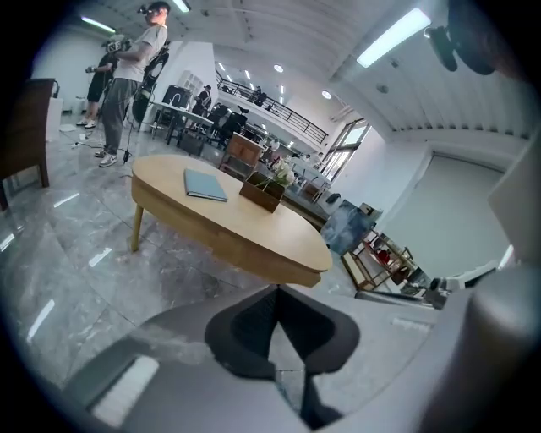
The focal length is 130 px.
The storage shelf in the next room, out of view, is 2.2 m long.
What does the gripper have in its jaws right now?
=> Nothing, it looks empty.
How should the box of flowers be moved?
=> Grip the box's sides and keep it upright.
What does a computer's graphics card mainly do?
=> Renders images for the display.
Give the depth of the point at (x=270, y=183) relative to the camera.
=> 63.7 cm.
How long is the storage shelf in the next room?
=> The storage shelf in the next room is 2.2 m long.
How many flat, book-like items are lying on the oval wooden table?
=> There is one flat, book-like item on the oval table.
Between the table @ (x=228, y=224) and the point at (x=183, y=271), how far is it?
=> 46.0 cm.
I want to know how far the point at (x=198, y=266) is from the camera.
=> 62.4 cm.
